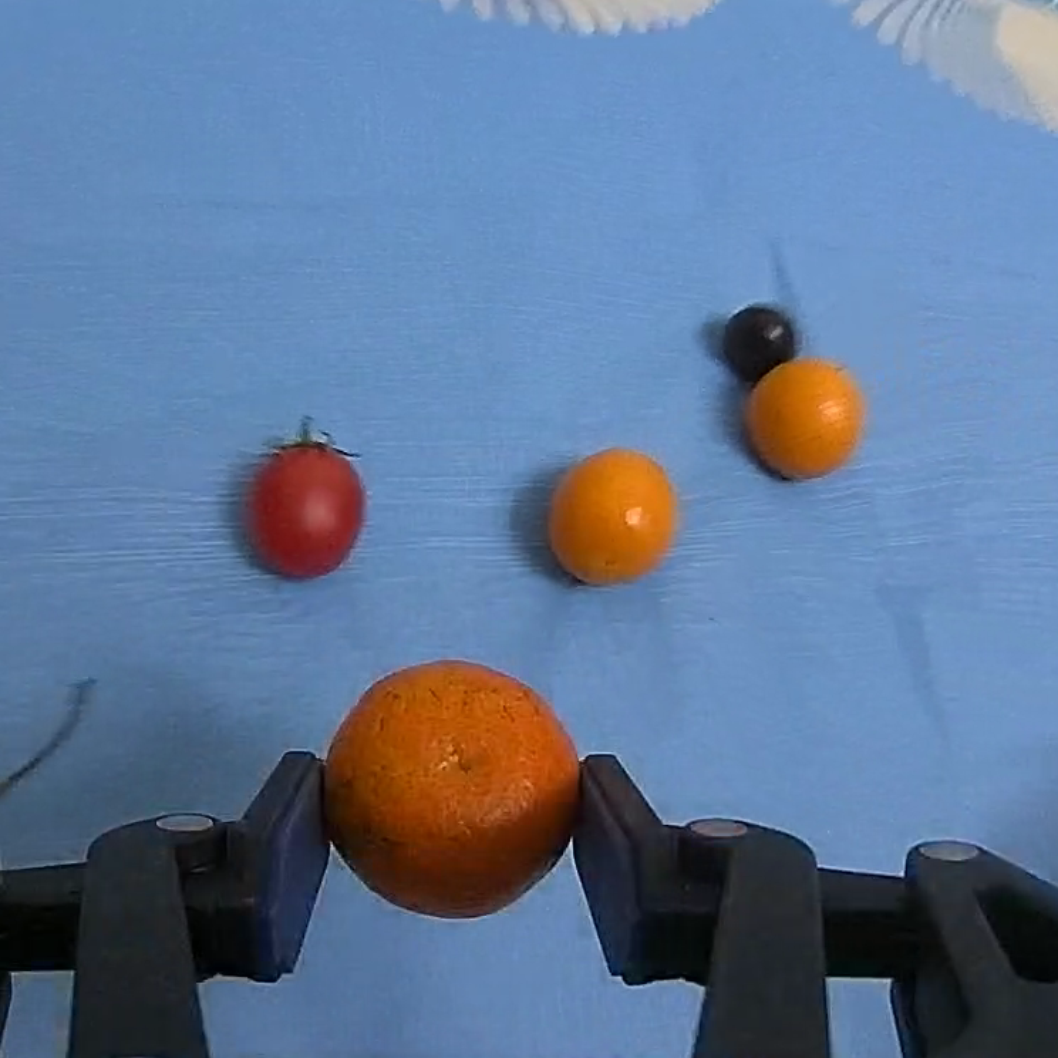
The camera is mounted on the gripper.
The smooth blue cloth at (59,285), as compared with the glossy tomato at (303,509), is found further to the left in the image.
In image terms, the vertical direction the smooth blue cloth at (59,285) must move to reach the glossy tomato at (303,509) is down.
